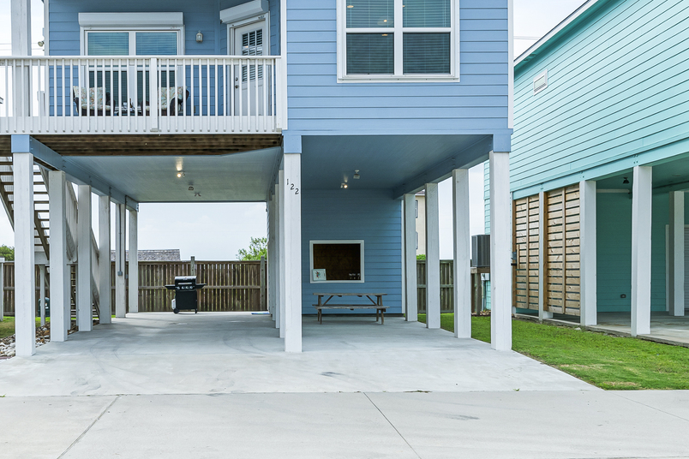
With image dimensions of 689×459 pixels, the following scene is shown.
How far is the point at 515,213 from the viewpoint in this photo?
21.5m

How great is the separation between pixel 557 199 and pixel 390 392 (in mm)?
11403

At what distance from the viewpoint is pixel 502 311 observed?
1146 centimetres

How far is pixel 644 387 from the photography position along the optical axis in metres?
8.83

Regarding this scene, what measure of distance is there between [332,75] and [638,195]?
6797 millimetres

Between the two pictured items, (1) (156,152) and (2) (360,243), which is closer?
(1) (156,152)

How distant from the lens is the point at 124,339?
1265cm

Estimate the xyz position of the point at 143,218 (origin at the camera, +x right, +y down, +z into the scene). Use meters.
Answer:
(-9.87, -0.53, 33.91)

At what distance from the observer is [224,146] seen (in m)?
11.9

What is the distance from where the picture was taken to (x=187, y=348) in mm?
11269

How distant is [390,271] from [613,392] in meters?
10.3

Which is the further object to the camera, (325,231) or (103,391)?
(325,231)

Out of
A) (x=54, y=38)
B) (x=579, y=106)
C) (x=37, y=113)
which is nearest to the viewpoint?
(x=37, y=113)

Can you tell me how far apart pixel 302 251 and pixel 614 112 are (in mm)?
7650

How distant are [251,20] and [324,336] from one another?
6.08 m

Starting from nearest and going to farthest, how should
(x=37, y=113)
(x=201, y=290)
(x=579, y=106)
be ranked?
(x=37, y=113) < (x=579, y=106) < (x=201, y=290)

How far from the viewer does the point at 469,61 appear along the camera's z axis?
11.7 meters

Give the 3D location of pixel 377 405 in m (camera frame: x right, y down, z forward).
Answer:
(0.32, 1.86, 7.49)

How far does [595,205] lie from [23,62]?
1272cm

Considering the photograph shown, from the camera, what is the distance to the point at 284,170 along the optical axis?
11298 mm

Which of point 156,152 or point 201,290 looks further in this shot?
point 201,290

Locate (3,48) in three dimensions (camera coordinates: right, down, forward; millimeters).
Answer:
(-19590, -10424, 39414)

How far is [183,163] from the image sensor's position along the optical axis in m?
13.5
